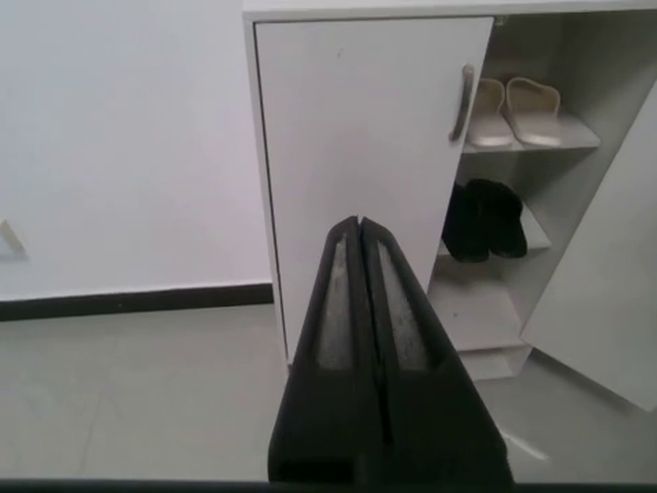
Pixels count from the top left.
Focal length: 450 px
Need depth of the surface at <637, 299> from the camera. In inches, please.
Its depth is about 26.5 in.

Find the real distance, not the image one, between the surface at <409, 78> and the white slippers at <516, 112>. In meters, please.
Looks like 0.270 m.

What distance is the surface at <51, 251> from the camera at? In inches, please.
Estimated at 35.9 in.

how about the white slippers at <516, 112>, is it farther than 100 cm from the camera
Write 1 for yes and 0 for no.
0

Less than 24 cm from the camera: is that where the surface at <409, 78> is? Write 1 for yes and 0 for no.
0

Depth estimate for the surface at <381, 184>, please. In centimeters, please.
I'd estimate 55.0 cm.

